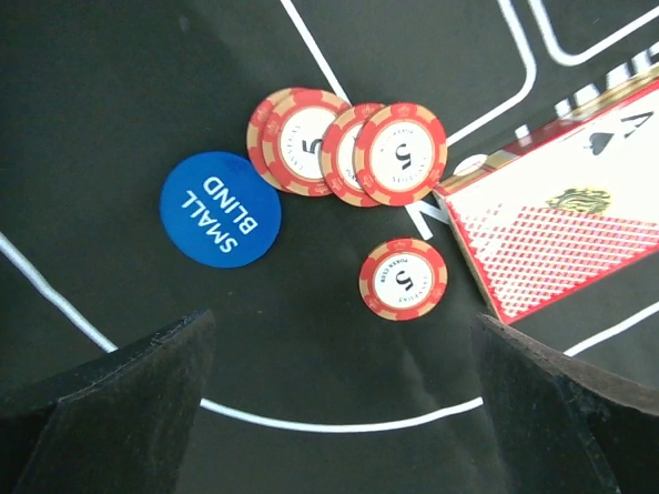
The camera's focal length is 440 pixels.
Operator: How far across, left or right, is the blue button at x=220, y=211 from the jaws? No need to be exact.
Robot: 5 centimeters left.
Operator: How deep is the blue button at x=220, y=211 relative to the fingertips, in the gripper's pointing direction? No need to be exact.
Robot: 5 centimeters.
